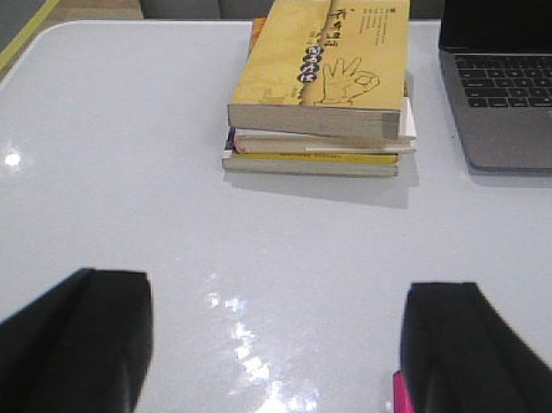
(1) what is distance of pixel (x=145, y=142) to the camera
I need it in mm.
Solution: ~579 mm.
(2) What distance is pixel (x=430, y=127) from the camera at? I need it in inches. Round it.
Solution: ~23 in.
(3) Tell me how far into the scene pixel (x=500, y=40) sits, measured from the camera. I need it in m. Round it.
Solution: ~0.66 m.
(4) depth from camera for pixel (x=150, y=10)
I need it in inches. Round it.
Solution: ~36 in.
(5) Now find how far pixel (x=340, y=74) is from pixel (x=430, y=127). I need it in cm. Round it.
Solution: ~11 cm.
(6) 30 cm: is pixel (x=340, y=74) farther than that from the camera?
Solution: Yes.
